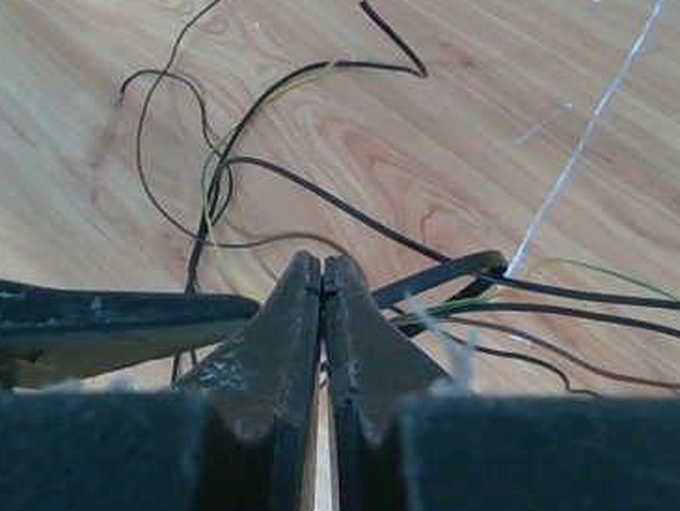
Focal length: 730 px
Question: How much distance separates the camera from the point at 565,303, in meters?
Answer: I'd estimate 0.326 meters.

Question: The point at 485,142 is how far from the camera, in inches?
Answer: Its depth is about 13.7 inches.

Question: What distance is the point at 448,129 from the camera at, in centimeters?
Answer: 35.4 centimeters, roughly.

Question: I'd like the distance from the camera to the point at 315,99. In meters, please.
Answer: Approximately 0.383 meters.

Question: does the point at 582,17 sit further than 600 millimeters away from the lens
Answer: No

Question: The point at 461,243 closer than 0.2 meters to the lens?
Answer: No

